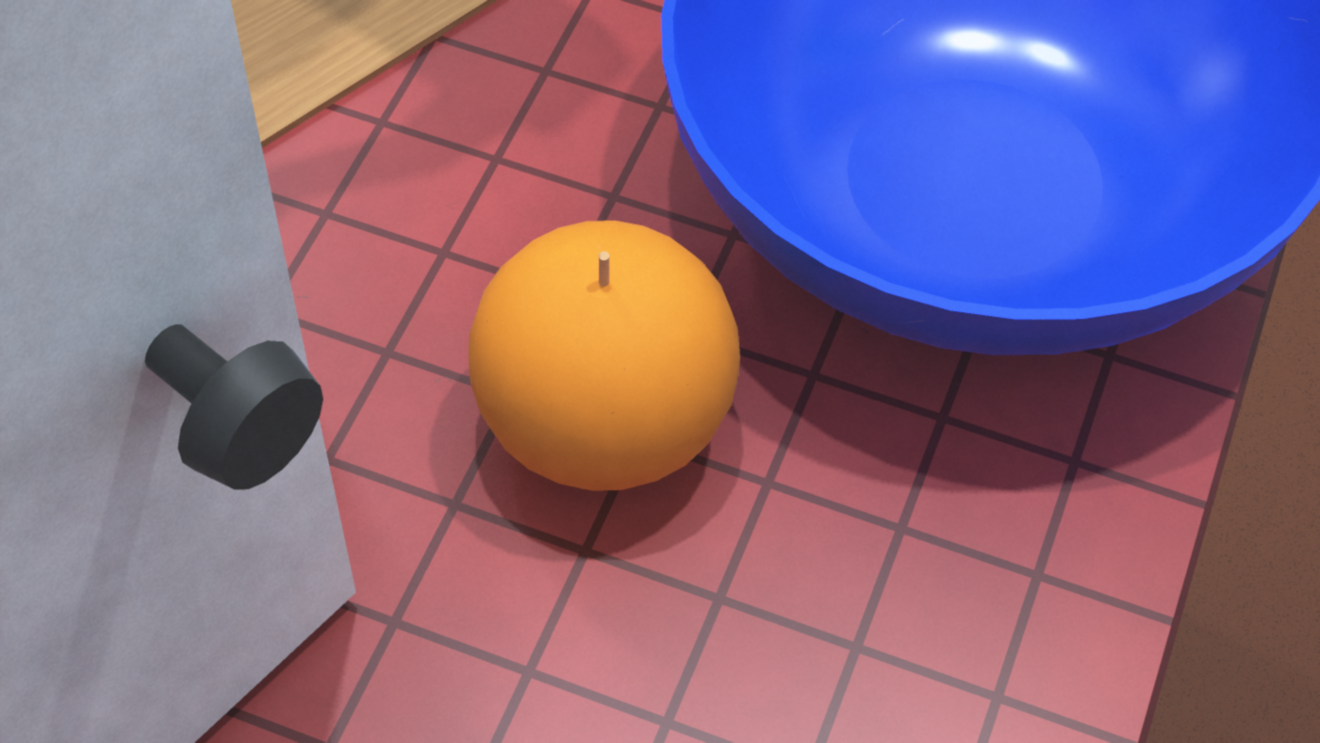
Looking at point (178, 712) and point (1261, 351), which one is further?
point (1261, 351)

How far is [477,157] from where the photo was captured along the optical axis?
0.590 metres

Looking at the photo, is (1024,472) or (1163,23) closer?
(1024,472)

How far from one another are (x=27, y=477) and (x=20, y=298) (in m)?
0.044

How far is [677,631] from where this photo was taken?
0.510 metres

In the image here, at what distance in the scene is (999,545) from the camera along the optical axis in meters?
0.525

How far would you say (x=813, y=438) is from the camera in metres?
0.541

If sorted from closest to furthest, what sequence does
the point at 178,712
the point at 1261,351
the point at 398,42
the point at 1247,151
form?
1. the point at 178,712
2. the point at 1247,151
3. the point at 398,42
4. the point at 1261,351

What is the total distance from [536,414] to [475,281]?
0.085 m

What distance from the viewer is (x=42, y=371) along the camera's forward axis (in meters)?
0.357

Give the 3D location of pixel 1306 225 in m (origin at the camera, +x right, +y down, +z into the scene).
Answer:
(0.544, -0.123, 1.783)

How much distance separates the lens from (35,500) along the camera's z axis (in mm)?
377

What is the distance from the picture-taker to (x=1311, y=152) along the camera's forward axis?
1.768 feet

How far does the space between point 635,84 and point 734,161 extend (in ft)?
0.190

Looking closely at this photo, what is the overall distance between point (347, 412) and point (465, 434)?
0.031 meters

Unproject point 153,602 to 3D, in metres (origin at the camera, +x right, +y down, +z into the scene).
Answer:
(-0.104, 0.047, 0.432)

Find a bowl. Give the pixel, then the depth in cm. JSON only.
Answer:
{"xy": [1004, 155], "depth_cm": 58.9}

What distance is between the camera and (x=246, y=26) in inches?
24.09
